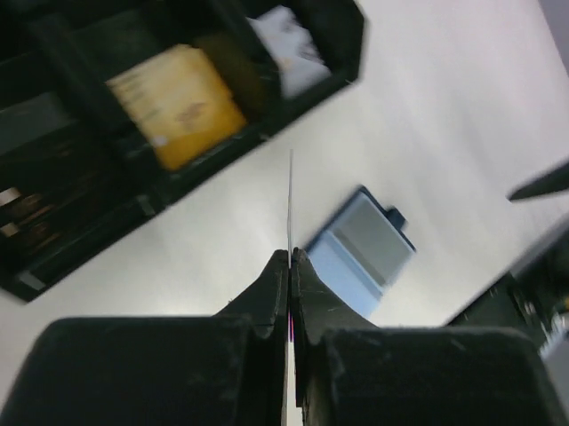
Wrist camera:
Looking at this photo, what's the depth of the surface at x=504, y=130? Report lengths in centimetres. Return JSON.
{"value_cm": 50.4}
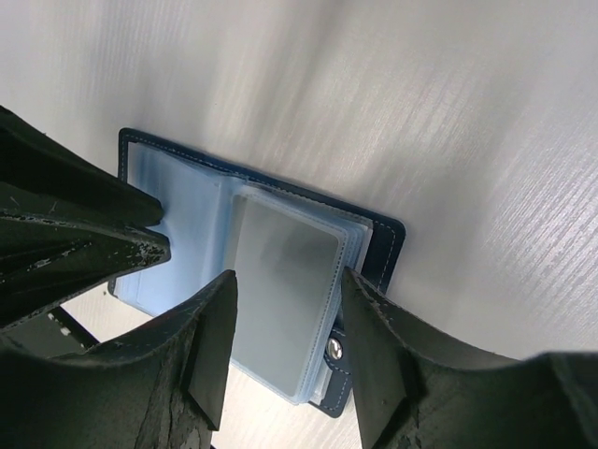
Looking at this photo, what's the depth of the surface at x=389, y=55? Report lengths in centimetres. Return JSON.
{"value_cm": 13.1}
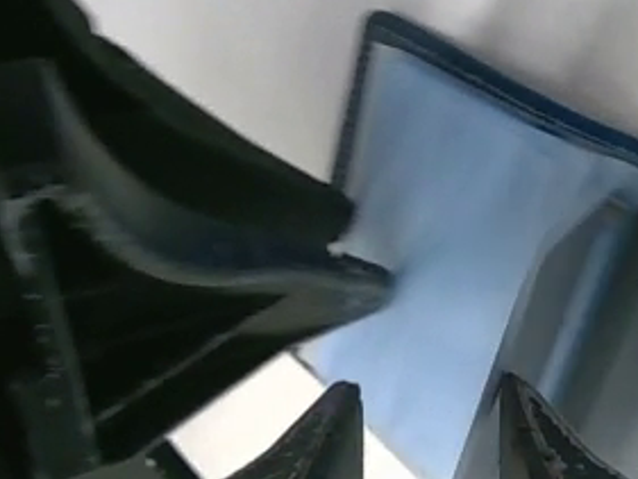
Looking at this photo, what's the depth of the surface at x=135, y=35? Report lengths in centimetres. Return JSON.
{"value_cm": 30.1}
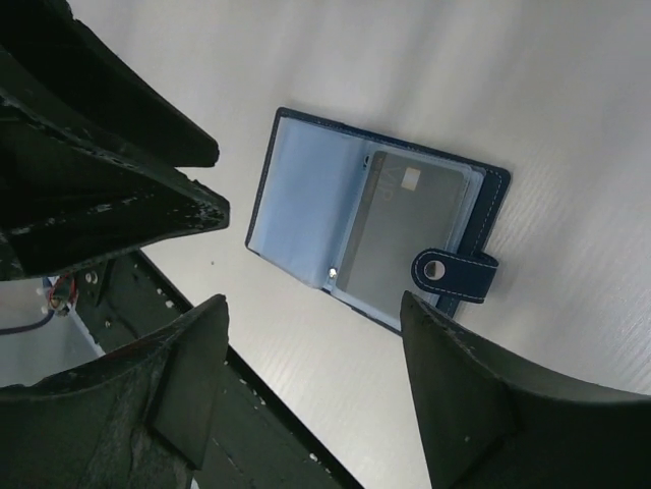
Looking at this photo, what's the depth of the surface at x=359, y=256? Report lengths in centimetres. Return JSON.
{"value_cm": 23.6}
